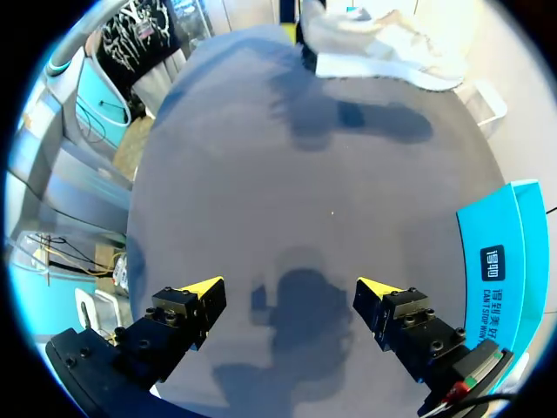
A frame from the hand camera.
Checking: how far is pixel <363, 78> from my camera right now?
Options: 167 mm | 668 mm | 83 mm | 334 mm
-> 334 mm
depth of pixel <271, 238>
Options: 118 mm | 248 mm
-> 248 mm
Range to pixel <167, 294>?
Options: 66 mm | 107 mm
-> 66 mm
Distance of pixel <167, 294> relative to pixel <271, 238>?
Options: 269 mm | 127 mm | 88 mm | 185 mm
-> 185 mm
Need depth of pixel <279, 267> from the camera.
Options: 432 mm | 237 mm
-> 237 mm
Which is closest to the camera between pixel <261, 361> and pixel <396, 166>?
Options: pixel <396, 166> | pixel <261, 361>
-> pixel <261, 361>
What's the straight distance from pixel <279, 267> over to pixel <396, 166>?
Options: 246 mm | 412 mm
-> 246 mm
